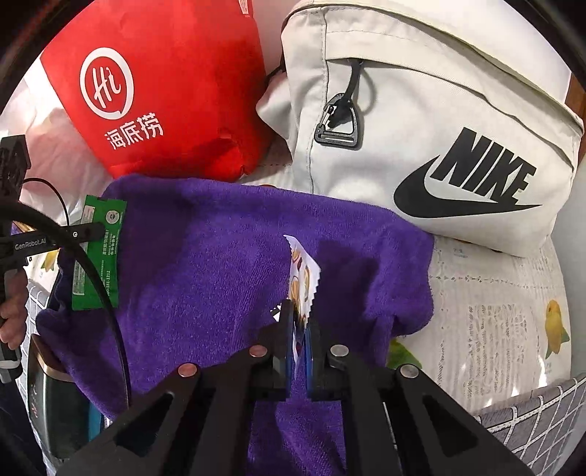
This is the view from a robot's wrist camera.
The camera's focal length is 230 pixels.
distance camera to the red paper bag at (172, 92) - 12.5 centimeters
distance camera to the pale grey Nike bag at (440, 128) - 10.4 centimeters
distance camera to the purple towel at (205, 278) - 17.1 centimeters
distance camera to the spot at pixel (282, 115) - 16.7 centimeters
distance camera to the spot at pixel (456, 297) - 14.6 centimeters
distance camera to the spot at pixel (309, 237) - 16.4 centimeters
